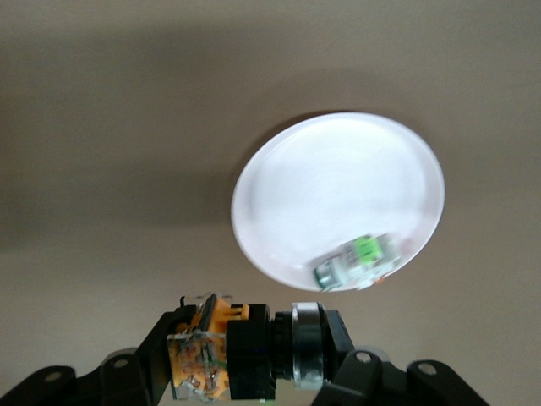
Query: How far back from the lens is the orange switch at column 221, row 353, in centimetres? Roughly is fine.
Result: 13cm
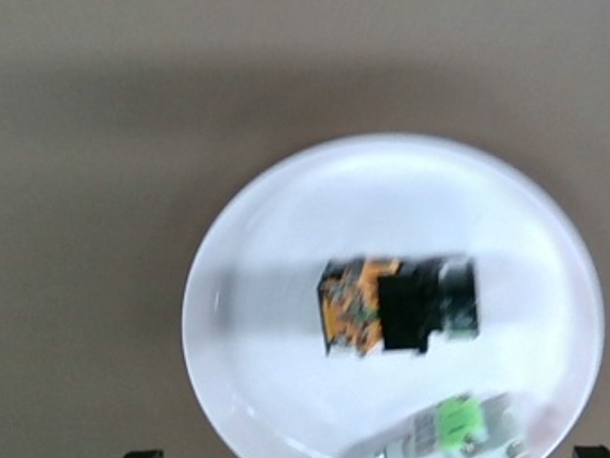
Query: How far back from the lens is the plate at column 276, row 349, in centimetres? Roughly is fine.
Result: 33cm
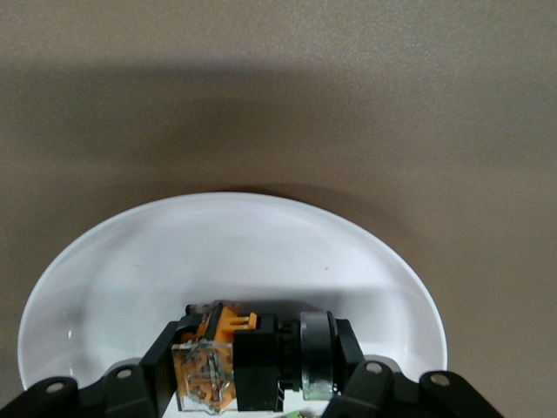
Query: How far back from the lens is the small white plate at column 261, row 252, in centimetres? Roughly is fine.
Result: 14cm
